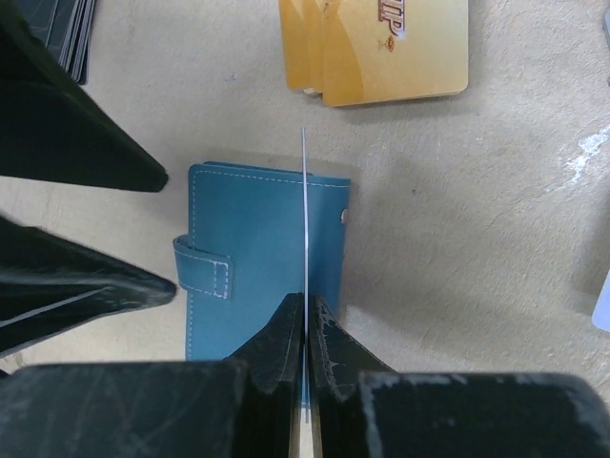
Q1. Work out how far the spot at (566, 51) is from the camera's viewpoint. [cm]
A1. 14.0 cm.

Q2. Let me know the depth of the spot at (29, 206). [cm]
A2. 27.8 cm.

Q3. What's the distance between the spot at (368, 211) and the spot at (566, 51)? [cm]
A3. 9.0 cm.

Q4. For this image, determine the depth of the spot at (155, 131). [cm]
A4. 22.3 cm.

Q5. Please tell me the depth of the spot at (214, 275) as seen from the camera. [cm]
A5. 19.3 cm.

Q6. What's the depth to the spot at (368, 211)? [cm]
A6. 17.7 cm.

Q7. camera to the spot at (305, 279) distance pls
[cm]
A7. 17.0 cm.

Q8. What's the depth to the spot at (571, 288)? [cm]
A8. 14.7 cm.

